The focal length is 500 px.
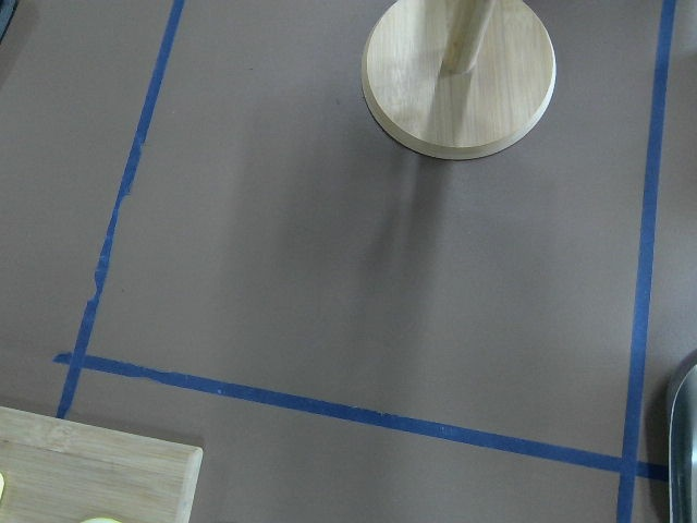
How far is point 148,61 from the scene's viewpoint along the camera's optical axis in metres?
0.423

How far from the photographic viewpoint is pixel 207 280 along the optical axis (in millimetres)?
383

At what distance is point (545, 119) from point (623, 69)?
0.075m

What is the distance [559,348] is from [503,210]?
10.7cm

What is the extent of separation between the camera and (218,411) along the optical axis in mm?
363

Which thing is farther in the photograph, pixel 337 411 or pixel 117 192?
pixel 117 192

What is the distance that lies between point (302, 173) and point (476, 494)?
0.263 m

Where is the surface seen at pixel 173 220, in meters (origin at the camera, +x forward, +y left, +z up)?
(0.394, 0.138, 0.031)

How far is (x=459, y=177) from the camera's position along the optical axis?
386mm

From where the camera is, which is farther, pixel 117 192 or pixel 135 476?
pixel 117 192

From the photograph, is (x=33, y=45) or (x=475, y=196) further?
(x=33, y=45)

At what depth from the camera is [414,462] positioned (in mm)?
348

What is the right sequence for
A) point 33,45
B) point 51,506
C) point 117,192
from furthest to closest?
point 33,45 → point 117,192 → point 51,506

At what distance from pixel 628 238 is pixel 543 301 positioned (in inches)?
3.11

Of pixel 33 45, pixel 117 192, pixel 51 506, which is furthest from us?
pixel 33 45

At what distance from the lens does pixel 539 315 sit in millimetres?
361

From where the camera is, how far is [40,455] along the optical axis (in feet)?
1.149

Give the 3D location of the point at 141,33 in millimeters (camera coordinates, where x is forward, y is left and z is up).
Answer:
(429, 178, 193)

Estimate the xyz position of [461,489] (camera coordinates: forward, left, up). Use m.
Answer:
(0.343, -0.076, -0.156)

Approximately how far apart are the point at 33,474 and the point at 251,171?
0.871 feet

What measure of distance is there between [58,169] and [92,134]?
0.128 ft

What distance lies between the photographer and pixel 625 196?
1.227ft

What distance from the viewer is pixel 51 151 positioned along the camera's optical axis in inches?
16.22
